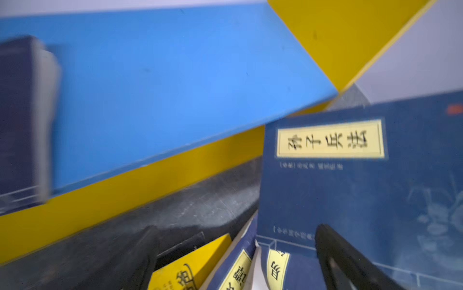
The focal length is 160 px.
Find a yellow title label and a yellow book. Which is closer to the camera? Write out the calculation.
Yellow title label: pixel (344, 140), depth ≈ 14.5 cm
Yellow book: pixel (184, 275), depth ≈ 18.6 cm
Depths: 14.5 < 18.6
Closer to the camera: yellow title label
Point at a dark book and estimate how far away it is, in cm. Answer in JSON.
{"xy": [362, 170], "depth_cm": 13.3}
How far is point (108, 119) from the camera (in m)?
0.15
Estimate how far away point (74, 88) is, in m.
0.16
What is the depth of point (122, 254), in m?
0.07
